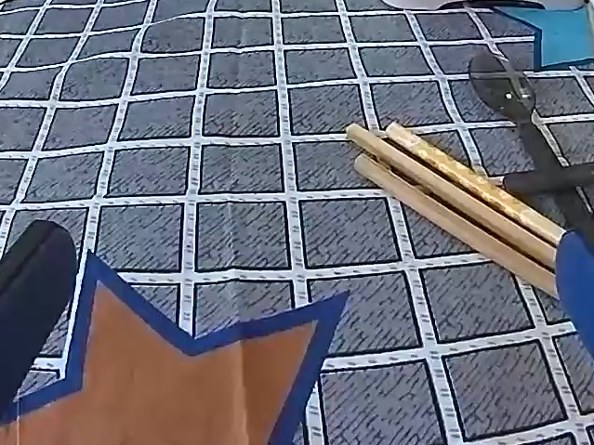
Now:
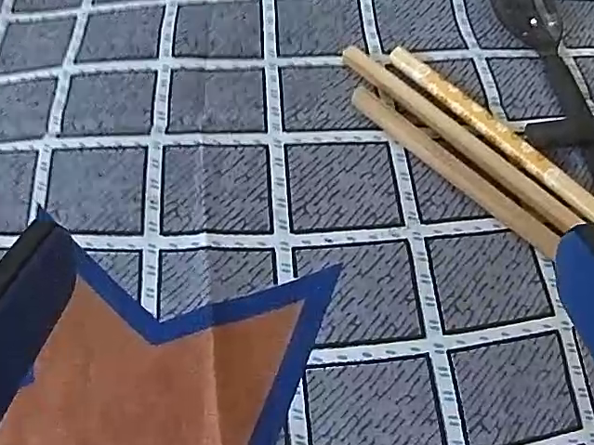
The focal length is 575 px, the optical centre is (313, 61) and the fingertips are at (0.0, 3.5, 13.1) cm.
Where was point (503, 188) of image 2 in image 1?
[486, 228]
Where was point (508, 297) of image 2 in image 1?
[493, 314]
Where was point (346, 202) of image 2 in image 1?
[351, 245]
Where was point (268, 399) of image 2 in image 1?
[287, 399]
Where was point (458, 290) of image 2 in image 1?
[449, 309]
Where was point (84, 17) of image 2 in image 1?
[124, 105]
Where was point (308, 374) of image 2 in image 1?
[322, 378]
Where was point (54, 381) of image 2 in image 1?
[100, 386]
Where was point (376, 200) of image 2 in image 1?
[377, 242]
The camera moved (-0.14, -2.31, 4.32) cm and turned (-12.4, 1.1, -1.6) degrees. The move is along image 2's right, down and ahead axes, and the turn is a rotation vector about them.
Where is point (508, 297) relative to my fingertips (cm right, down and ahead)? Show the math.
Same point in image 1: (493, 314)
Lens distortion: significant, but it mostly cancels in the depth
With the camera's turn undone = (493, 314) rotated by (12.4, -1.1, 1.6) degrees = (464, 180)
Shift in y = 180 - 297 = -117 px
Pixels from centre = 180 - 61 = 119 px
Depth = (focal length * move down - pixels from centre * move ahead) / shift = (575 * (-2.31) - 119 * 4.32) / (-117) = (-1328.25 - 514.08) / (-117) = -1842.33 / (-117) = 15.7 cm
Right of the camera ≈ 5.9 cm
Down from the camera ≈ 7.2 cm
From the fingertips = (right, down, depth) - fingertips = (5.9, 7.2, 15.7) - (0.0, 3.5, 13.1) = (5.9, 3.7, 2.6) cm
Between the fingers? no
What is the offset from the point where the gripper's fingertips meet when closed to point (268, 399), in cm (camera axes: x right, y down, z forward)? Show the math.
Same point in image 1: (287, 399)
Lens distortion: significant, but it mostly cancels in the depth
With the camera's turn undone = (287, 399) rotated by (12.4, -1.1, 1.6) degrees = (272, 248)
Shift in y = 248 - 399 = -151 px
Pixels from centre = 248 - 61 = 187 px
Depth = (focal length * move down - pixels from centre * move ahead) / shift = (575 * (-2.31) - 187 * 4.32) / (-151) = (-1328.25 - 807.84) / (-151) = -2136.09 / (-151) = 14.1 cm
Right of the camera ≈ -1.3 cm
Down from the camera ≈ 9.5 cm
From the fingertips = (right, down, depth) - fingertips = (-1.3, 9.5, 14.1) - (0.0, 3.5, 13.1) = (-1.3, 6.0, 1.0) cm
Between the fingers? no
